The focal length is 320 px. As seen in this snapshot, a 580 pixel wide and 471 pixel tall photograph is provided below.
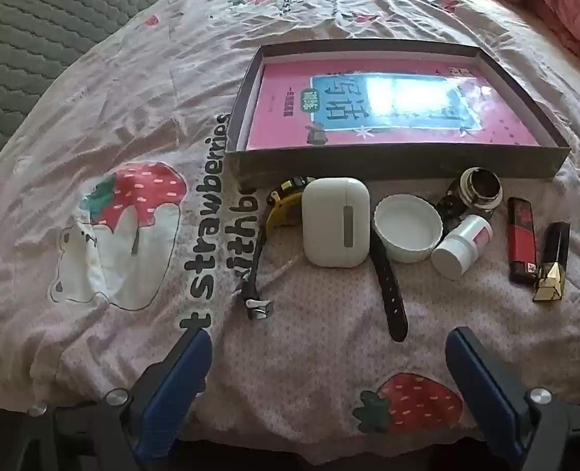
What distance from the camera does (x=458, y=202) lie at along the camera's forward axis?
217 millimetres

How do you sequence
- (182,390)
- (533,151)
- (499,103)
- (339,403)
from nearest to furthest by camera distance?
(182,390)
(339,403)
(533,151)
(499,103)

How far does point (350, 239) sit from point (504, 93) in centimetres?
29.5

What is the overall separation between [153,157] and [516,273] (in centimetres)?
34.1

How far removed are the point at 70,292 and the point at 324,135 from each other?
10.32 inches

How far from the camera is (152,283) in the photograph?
0.22 meters

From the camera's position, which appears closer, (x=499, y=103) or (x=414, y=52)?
(x=499, y=103)

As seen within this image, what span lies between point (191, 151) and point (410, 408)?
0.29m

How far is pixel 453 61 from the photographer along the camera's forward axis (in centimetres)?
35.0

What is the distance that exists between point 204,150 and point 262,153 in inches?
3.76

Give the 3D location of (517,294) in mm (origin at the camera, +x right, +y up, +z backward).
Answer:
(159, -41, -177)

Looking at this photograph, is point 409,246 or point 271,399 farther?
point 409,246

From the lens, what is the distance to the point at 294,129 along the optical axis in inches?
11.29

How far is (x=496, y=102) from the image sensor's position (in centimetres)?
29.1

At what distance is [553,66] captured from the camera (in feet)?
1.27

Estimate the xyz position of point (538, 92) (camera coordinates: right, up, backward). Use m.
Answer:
(0.357, 0.219, -0.324)

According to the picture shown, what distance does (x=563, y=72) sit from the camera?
0.38 m

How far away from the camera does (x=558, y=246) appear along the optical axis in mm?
180

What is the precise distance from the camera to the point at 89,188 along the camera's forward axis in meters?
0.28

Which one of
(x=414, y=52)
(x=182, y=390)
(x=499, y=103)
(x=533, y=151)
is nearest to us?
(x=182, y=390)

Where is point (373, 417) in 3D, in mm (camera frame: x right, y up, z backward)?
(49, -114, -170)

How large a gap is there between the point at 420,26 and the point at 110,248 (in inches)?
23.01

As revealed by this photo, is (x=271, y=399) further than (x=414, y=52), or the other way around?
(x=414, y=52)
